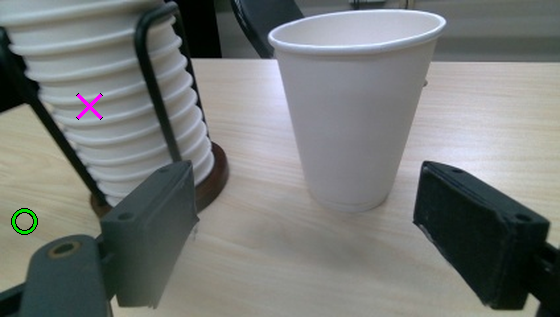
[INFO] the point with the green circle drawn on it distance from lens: 21.8 centimetres
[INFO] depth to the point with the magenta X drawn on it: 15.1 centimetres
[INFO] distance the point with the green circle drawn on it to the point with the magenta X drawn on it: 13.8 centimetres
